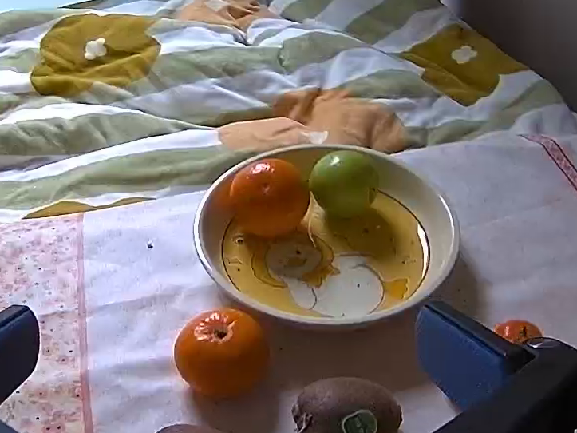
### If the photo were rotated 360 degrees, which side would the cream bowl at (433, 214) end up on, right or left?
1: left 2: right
2

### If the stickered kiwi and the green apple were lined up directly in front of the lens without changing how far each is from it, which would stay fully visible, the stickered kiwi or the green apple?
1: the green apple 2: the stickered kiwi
2

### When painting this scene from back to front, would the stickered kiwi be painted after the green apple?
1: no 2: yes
2

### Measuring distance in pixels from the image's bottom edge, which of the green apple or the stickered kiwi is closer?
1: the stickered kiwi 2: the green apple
1

